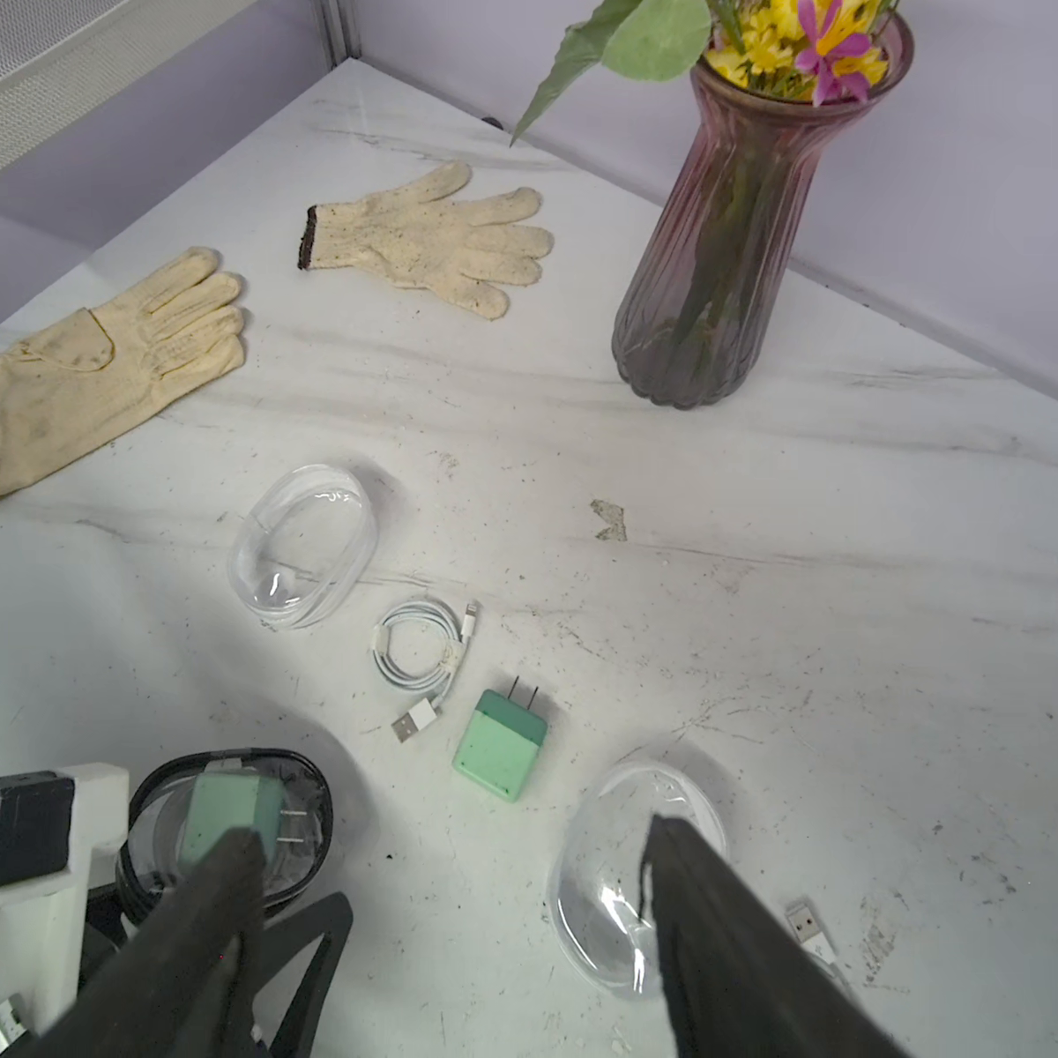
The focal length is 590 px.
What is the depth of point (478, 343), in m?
0.486
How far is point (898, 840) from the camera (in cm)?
32.4
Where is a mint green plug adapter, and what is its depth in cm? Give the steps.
Pixel: (501, 742)
Endpoints: (466, 729), (535, 761)
Apparent span = sqrt((535 - 466)^2 + (761 - 729)^2) = 76 px
Actual span: about 4.2 cm
Depth = focal length * actual span / apparent span = 590 * 4.2 / 76 = 32.6 cm
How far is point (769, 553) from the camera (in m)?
0.396
